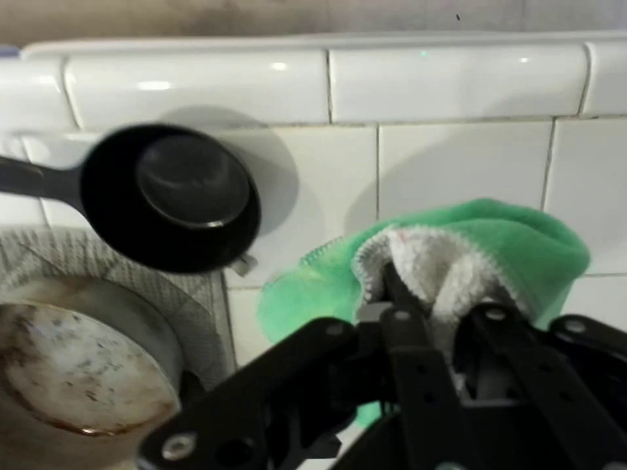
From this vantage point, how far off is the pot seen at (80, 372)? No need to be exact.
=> Maybe 37 cm.
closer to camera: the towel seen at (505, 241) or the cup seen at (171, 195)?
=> The towel sits closer.
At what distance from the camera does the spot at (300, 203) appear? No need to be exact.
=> Estimated at 32 cm.
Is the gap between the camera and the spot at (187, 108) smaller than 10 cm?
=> no
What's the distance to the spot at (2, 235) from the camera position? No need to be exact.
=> 33 cm.
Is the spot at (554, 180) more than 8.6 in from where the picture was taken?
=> yes
